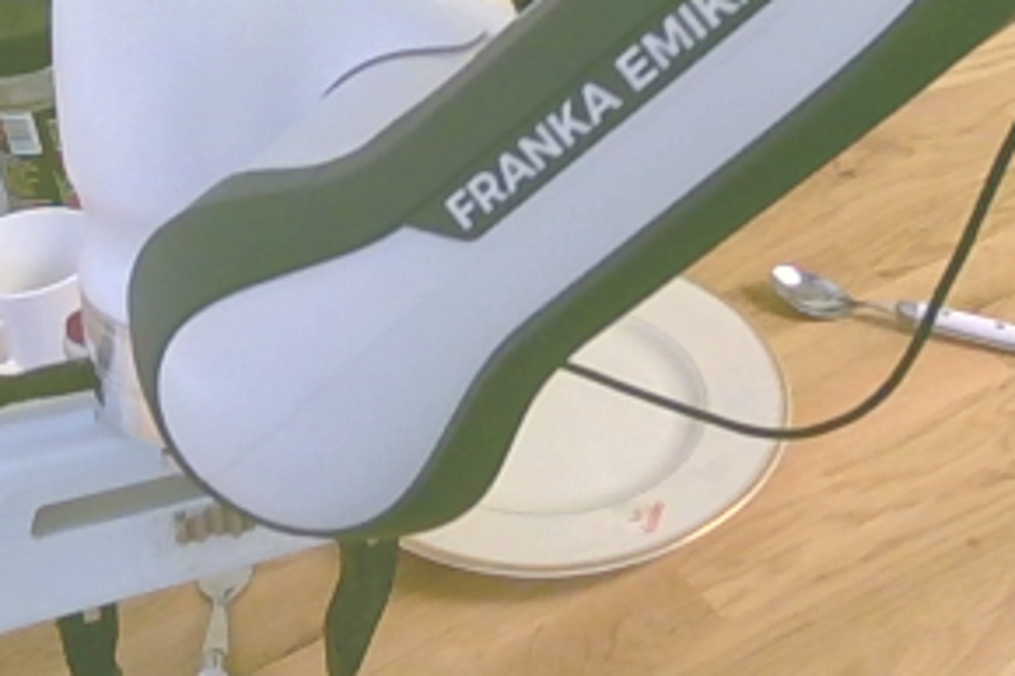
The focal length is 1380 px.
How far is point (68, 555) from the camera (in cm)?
47.7
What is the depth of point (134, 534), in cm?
48.6
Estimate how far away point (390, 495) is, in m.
0.319
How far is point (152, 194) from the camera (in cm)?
40.0
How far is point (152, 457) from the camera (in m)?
0.471
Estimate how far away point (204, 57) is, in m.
0.381
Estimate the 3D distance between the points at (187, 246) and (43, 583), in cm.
21.8
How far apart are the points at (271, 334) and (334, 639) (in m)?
0.306
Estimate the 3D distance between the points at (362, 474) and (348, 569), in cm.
25.1
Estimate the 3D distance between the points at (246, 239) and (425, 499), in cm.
7.2
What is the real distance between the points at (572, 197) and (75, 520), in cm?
27.4
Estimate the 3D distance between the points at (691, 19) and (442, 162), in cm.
6.0
